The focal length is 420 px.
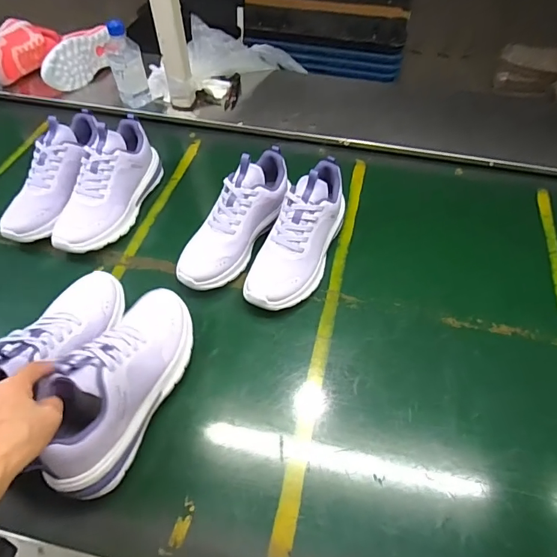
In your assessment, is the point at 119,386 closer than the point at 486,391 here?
Yes

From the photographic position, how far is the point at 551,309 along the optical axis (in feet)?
2.19

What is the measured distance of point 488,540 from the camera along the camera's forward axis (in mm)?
460

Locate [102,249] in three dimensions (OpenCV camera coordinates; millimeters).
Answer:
(-297, -49, 726)

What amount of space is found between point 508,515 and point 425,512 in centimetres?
9.4

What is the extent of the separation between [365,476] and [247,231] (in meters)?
0.38

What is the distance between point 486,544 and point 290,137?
0.75 m

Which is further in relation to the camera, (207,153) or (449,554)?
(207,153)

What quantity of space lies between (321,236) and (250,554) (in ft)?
1.38

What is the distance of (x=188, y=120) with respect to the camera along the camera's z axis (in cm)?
92.6

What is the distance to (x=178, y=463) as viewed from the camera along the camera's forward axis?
50.8 cm

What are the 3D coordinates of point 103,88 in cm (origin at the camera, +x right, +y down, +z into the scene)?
(-43.4, -47.3, 107.2)

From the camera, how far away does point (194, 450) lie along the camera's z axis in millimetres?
516

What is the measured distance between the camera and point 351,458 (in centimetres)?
52.0

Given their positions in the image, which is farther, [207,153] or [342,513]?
[207,153]

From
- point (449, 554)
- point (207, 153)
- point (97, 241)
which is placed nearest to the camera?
point (449, 554)

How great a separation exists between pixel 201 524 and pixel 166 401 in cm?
15.1

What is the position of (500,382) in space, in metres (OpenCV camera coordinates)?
(0.306, 0.143, 0.573)

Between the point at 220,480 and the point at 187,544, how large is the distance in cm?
7.0

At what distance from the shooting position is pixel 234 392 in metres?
0.57

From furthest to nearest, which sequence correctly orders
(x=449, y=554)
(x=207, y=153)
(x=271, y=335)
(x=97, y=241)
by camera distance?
(x=207, y=153) > (x=97, y=241) > (x=271, y=335) > (x=449, y=554)

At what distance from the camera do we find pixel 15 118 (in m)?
1.04

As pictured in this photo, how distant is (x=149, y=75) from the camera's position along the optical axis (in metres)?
1.05
